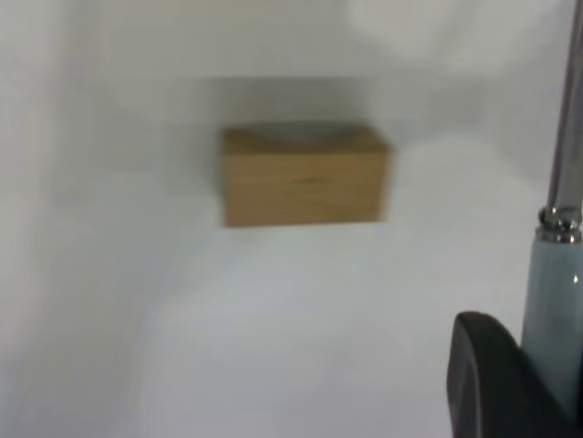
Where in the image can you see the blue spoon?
[556,304]

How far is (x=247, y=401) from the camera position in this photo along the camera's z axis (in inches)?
11.22

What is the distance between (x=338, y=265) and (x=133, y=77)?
0.118m

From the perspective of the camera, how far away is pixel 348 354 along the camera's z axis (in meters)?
0.281

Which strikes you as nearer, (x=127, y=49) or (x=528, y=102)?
(x=127, y=49)

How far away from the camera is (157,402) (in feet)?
0.909

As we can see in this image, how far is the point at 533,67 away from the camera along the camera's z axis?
0.756 ft

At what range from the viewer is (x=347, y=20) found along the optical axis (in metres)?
0.213

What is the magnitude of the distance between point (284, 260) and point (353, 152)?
66 millimetres

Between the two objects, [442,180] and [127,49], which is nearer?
[127,49]

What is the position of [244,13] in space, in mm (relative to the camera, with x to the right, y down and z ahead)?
(-17, -74, 207)

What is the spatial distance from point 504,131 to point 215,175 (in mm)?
124

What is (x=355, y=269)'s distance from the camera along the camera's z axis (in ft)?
0.857

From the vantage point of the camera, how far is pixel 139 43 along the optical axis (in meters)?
0.207

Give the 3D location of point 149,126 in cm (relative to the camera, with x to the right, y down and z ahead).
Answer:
(-5.5, -3.6, 22.0)

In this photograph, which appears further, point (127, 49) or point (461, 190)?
point (461, 190)

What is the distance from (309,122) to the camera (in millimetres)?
230

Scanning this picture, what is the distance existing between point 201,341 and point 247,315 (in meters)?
0.025
